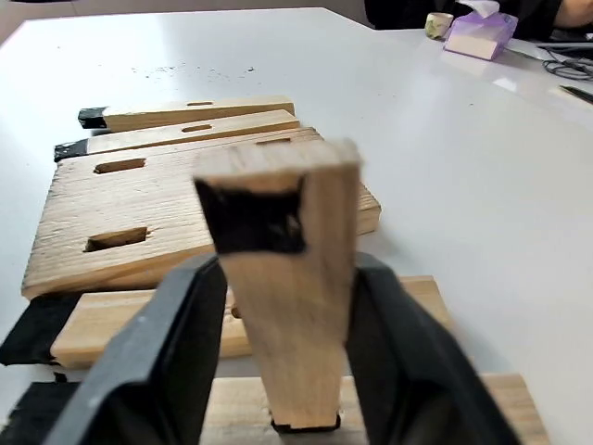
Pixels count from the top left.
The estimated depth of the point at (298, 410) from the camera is 10.1 cm.
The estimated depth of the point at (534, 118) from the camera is 38.4 cm.
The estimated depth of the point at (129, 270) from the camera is 16.6 cm.
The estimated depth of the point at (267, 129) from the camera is 30.0 cm.
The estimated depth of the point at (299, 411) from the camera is 10.1 cm.
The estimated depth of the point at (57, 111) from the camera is 34.8 cm.
